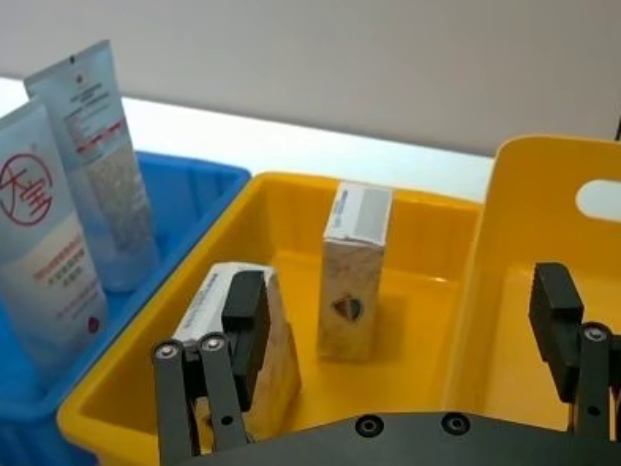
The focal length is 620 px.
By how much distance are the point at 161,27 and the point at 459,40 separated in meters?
0.330

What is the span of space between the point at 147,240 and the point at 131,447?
0.684 ft

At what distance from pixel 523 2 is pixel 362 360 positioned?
13.29 inches

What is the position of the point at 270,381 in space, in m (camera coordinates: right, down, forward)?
(-0.021, 0.080, 0.342)

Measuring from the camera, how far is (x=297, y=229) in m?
0.488

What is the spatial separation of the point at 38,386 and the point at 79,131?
0.164 metres

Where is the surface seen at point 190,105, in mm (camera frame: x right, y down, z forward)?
(-139, -150, 742)

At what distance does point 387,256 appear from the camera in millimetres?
472

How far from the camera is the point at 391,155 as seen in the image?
63.5 cm

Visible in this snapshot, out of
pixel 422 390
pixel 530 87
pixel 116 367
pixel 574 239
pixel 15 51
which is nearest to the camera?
pixel 116 367

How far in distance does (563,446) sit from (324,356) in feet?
1.006

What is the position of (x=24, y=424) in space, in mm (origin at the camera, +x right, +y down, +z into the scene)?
(-135, 91, 311)

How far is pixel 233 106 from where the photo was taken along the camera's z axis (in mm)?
719

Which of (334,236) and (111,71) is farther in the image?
(111,71)

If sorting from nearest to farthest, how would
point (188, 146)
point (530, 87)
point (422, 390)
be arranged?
point (422, 390) → point (530, 87) → point (188, 146)

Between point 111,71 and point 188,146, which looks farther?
point 188,146

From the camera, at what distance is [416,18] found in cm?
56.8

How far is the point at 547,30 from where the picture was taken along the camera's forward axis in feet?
1.702

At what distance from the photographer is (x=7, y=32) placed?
775mm

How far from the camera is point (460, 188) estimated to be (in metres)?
0.583

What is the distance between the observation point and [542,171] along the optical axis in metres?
0.421

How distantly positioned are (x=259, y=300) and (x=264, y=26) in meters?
0.527

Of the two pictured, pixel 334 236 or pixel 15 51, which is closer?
pixel 334 236
